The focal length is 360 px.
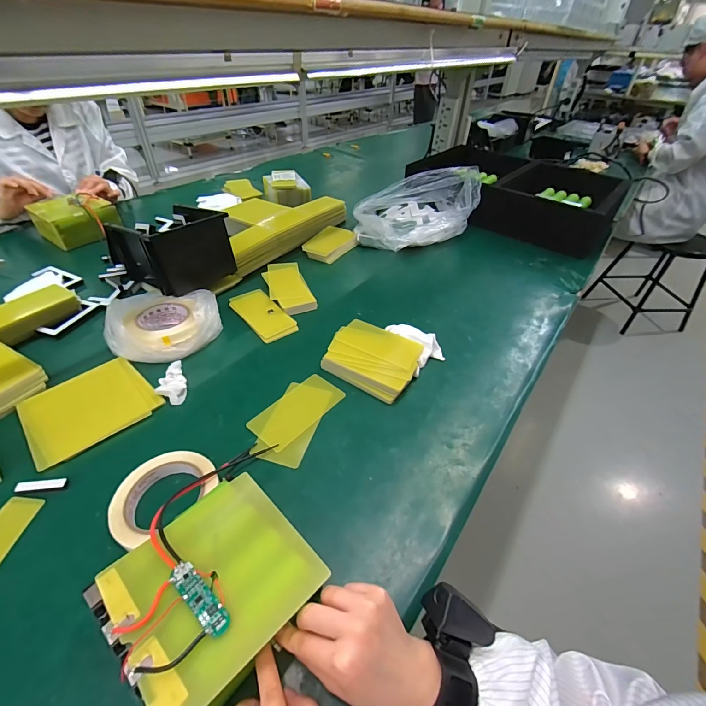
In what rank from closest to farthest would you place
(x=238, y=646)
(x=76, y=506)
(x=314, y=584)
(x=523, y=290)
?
(x=238, y=646), (x=314, y=584), (x=76, y=506), (x=523, y=290)

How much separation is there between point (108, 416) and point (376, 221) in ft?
2.24

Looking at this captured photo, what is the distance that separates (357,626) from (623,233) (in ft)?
6.05

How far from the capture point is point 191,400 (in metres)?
0.53

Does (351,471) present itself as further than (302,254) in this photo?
No

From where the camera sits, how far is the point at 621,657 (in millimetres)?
1191

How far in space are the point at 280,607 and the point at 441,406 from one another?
33.6cm

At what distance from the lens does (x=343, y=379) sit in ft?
1.85

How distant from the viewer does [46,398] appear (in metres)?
0.51

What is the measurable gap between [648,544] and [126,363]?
5.256 ft

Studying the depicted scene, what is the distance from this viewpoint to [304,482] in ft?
1.45

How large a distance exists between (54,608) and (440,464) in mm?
428

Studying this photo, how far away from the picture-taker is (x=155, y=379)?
1.806 ft

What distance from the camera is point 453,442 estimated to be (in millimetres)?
481

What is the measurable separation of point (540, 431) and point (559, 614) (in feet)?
2.06

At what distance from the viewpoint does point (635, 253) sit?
1.95 metres

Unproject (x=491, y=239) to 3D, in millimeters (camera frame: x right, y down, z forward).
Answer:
(381, -311, 979)

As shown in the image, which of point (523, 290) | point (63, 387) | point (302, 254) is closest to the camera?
point (63, 387)

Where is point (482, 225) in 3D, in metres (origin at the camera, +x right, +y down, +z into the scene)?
(0.367, -0.362, 1.014)

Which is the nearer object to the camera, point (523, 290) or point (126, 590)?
point (126, 590)

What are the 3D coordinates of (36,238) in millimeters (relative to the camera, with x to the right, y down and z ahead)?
(-809, -292, 914)

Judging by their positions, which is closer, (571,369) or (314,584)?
(314,584)

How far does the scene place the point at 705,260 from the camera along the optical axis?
54.81 inches
